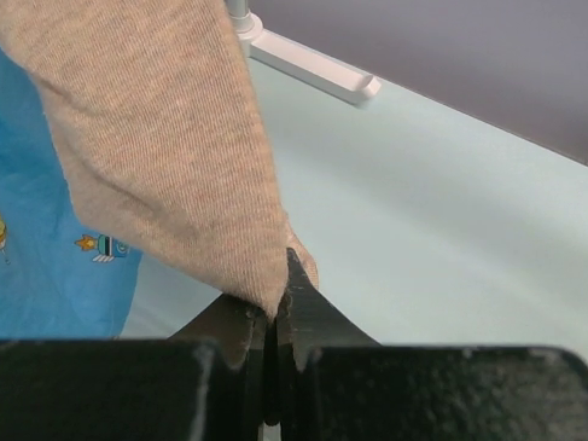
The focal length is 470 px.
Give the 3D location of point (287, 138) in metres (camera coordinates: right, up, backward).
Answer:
(-0.007, 0.089, -0.511)

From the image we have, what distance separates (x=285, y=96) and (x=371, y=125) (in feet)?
0.341

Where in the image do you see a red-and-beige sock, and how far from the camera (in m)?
[153,117], 0.101 m

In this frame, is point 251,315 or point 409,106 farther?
point 409,106

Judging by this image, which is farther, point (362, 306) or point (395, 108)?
point (395, 108)

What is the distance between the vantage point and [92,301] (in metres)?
0.359

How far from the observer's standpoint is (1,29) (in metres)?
0.103

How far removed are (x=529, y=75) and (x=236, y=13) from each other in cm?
34.1

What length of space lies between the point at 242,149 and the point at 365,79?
1.523 feet

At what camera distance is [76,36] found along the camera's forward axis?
10.2cm

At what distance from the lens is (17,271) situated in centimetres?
29.2

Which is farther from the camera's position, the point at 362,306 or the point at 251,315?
the point at 362,306

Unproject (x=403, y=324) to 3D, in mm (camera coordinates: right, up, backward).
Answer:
(96, -90, -418)

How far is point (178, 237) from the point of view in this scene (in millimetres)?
104

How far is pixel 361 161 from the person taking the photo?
1.642 ft

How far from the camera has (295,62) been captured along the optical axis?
21.53 inches

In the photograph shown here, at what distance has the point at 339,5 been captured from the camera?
57.7 cm

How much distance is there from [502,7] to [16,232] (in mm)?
493
